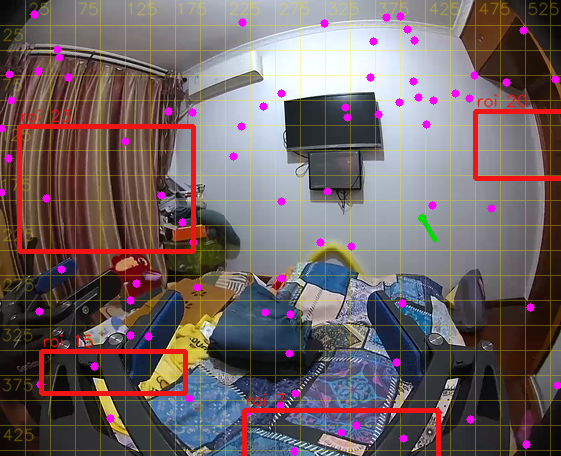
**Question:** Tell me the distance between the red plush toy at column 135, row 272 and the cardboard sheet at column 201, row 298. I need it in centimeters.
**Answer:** Approx. 46.9 centimeters

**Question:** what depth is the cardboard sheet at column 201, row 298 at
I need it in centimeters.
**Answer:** Approx. 96.6 centimeters

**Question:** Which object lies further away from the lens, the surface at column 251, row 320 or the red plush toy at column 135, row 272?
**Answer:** The red plush toy at column 135, row 272

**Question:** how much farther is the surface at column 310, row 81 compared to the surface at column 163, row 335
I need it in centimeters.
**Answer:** Approx. 133.7 centimeters

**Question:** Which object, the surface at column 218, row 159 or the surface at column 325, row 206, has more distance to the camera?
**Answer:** The surface at column 218, row 159

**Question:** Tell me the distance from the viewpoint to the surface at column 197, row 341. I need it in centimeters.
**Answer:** Approx. 55.7 centimeters

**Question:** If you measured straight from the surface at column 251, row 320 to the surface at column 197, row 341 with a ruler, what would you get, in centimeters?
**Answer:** Approx. 18.5 centimeters

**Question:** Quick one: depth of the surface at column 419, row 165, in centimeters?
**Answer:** Approx. 125.0 centimeters

